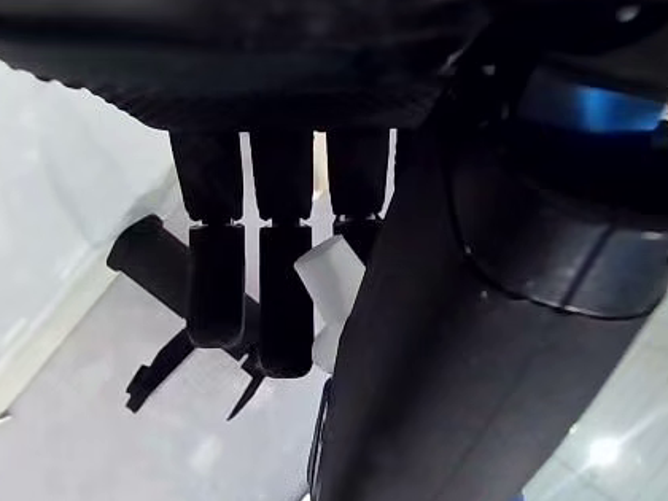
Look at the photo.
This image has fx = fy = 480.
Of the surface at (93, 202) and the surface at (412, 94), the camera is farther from the surface at (93, 202).
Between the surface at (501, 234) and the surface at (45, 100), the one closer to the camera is the surface at (501, 234).
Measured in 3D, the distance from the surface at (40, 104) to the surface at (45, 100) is 0.4 centimetres.
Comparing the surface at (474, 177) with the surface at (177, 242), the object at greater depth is the surface at (177, 242).
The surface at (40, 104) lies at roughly 36.9 centimetres from the camera.
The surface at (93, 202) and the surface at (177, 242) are 7.1 centimetres apart.
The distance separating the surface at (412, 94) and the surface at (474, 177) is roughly 2.0 centimetres.
